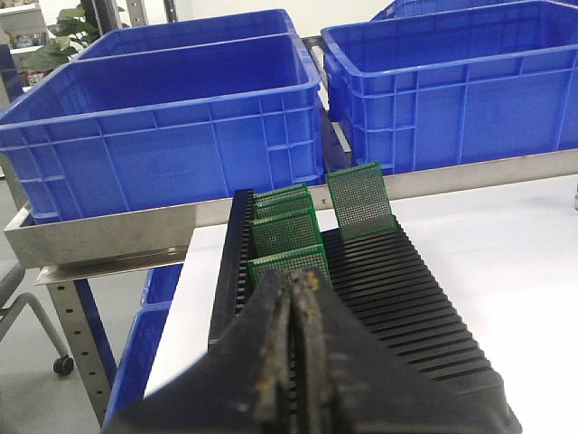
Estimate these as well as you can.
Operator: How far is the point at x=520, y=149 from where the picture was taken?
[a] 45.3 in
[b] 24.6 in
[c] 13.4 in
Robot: [b]
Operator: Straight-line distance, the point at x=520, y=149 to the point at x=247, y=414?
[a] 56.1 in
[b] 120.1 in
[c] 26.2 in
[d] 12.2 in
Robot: [c]
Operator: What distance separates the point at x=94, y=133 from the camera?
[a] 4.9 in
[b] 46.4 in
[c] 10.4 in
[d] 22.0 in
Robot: [d]
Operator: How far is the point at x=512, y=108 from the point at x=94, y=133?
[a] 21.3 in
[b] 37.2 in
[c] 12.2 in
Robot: [a]
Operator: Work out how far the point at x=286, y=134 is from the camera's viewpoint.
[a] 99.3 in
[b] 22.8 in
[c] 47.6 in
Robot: [b]
